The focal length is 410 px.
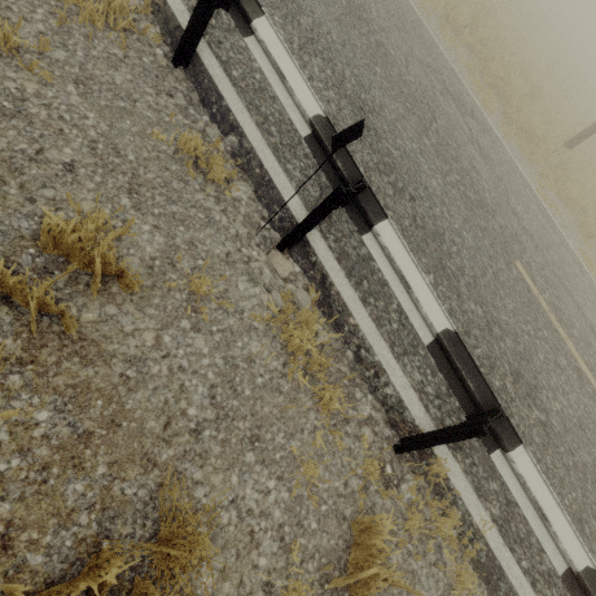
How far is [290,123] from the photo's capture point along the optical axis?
436cm

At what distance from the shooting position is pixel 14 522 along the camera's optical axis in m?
2.02

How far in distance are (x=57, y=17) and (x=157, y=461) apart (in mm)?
3542

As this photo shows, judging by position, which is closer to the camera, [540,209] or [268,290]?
[268,290]

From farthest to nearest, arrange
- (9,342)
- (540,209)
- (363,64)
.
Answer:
(540,209)
(363,64)
(9,342)

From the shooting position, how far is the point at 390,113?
575 centimetres

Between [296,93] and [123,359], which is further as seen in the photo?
[296,93]

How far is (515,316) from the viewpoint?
5.30 meters

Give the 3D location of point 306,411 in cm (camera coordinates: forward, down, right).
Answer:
(318, 87, 7)

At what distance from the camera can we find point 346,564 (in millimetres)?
2834

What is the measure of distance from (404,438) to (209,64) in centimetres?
393

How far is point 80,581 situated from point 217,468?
867 mm

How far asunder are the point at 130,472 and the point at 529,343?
4865mm

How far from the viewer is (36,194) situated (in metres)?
2.74

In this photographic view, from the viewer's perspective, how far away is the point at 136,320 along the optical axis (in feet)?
9.02

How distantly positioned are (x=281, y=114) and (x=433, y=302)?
2581mm

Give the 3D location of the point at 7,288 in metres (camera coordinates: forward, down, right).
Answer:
(2.36, -0.05, -1.58)

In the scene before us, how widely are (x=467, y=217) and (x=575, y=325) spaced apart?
8.87 ft

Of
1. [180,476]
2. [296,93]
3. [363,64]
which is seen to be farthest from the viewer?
[363,64]

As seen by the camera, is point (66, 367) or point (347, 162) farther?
point (347, 162)

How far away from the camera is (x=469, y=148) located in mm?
7076

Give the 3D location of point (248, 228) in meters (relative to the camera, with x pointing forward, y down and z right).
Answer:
(3.64, -0.60, -0.42)

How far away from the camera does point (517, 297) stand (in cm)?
559
